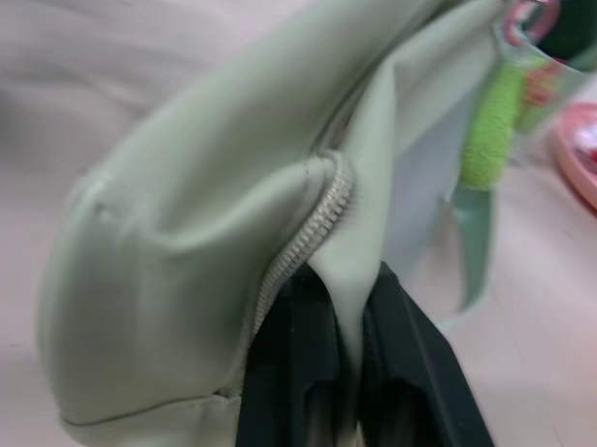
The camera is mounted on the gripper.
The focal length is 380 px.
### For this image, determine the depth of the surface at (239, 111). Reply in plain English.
The distance from the camera to the surface at (239, 111) comes out to 0.07 meters.

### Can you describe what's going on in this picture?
Dark gripper jaws at the bottom are up against a soft, zippered item that looks like a pouch or bag. A fuzzy strip and a ring-like piece are near the upper right, with part of a rounded object at the right edge. The pale surface behind everything is blurred.

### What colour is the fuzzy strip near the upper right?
It is mostly bright green, with a reddish patch near its top.

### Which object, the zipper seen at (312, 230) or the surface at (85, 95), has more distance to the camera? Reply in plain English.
Between the zipper seen at (312, 230) and the surface at (85, 95), the greater distance from the camera belongs to the surface at (85, 95).

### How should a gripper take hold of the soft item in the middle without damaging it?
Pinch a fold of the soft material gently and keep the jaws from snagging the zipper teeth.

